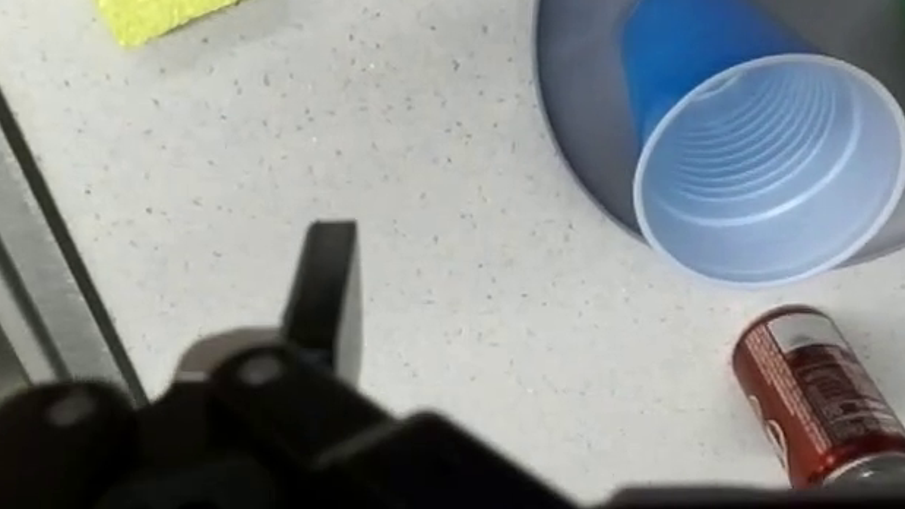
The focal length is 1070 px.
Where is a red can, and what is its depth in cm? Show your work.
Location: (826, 398)
Endpoints: (777, 448), (877, 383)
Size in the image = √((877 − 777)² + (448 − 383)²) = 119 px
Actual size ≈ 5.6 cm
Distance from the camera = focal length × actual size / size in the image = 1070 × 5.6 / 119 = 50.4 cm
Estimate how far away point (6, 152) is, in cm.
46.0
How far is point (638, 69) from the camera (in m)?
0.417
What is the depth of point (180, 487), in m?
0.113
